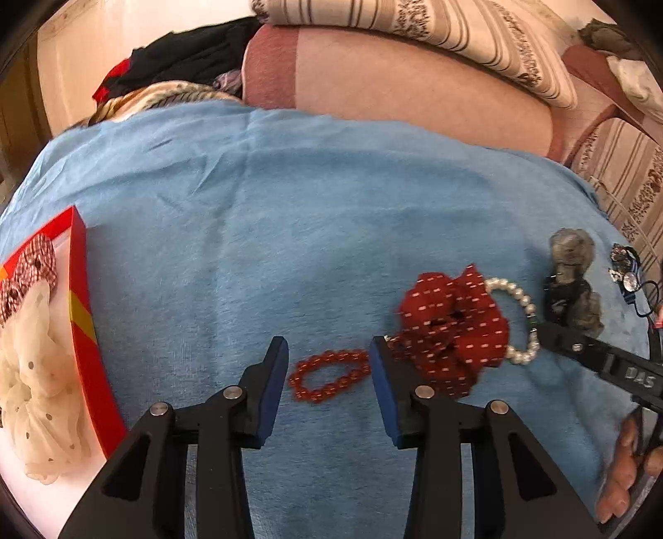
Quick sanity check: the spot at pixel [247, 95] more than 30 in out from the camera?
No.
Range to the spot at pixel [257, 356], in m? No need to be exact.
0.13 m.
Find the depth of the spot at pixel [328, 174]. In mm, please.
227 mm.
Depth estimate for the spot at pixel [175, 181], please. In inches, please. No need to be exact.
8 in.
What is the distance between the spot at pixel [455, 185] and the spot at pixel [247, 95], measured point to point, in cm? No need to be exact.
40 cm.
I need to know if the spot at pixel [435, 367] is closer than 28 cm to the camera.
Yes.
